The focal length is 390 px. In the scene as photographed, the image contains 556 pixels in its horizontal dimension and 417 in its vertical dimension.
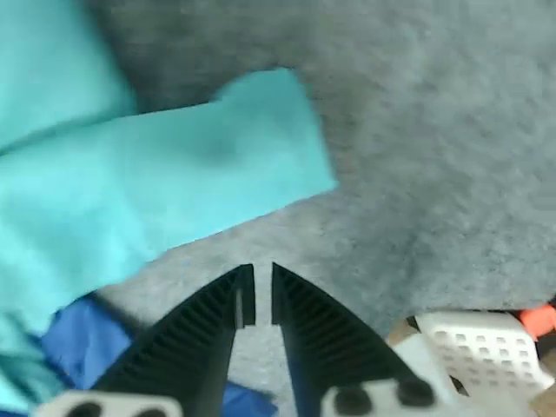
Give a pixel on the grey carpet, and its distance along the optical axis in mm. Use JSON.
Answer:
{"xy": [433, 130], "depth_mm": 182}

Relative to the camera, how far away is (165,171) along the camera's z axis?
6.24 inches

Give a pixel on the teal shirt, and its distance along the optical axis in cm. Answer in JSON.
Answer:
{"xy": [130, 191], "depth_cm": 15.8}

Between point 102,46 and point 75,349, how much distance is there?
155mm

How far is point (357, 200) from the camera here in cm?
19.4

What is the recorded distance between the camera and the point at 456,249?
20.3 cm

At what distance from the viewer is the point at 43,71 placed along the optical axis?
0.484ft

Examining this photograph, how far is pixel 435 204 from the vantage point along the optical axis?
0.194m

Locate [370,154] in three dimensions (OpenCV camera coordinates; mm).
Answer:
(45, -26, 185)

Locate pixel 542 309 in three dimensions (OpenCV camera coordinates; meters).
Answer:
(0.144, 0.054, 0.213)

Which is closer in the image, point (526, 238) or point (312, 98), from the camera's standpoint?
point (312, 98)

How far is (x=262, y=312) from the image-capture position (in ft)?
0.713

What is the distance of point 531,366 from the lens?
8.19 inches

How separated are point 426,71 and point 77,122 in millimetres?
148

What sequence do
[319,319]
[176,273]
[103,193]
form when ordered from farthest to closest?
[176,273] → [103,193] → [319,319]

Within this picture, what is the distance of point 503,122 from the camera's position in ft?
0.593

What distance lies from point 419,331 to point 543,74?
0.139 meters

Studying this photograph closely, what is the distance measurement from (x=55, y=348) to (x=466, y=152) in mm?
241

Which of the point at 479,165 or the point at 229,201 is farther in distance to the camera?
the point at 479,165
